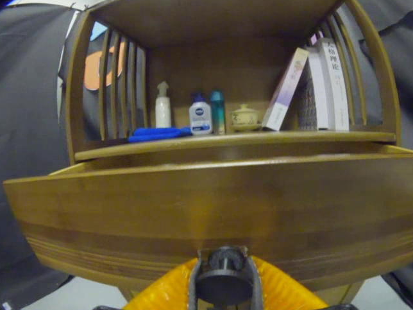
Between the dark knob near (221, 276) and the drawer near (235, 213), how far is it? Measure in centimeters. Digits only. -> 4.6
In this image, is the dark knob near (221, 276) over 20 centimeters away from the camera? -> No
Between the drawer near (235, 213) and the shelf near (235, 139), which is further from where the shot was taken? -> shelf
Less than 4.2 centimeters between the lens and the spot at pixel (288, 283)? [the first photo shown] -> No
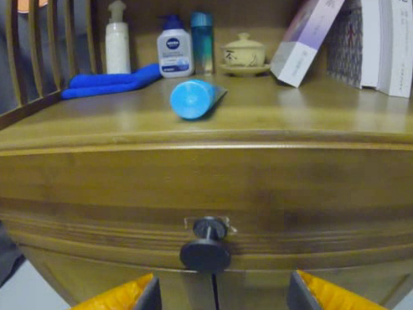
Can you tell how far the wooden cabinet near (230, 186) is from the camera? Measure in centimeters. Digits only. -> 18.5
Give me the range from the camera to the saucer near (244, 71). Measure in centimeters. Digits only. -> 41.1
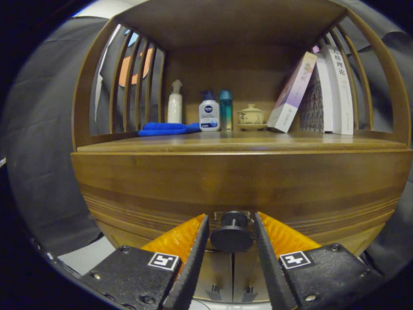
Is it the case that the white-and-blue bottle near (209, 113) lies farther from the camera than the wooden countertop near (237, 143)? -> Yes
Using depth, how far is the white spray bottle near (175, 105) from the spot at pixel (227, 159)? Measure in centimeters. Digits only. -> 38.8
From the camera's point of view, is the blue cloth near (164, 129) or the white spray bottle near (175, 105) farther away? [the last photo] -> white spray bottle
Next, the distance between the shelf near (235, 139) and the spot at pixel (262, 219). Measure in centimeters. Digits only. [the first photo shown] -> 15.6
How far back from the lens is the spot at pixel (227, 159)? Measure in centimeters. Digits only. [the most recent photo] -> 12.9
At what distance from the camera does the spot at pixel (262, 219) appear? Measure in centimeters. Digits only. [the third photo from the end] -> 11.9
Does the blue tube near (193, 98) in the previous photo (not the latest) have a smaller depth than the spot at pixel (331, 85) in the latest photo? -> Yes
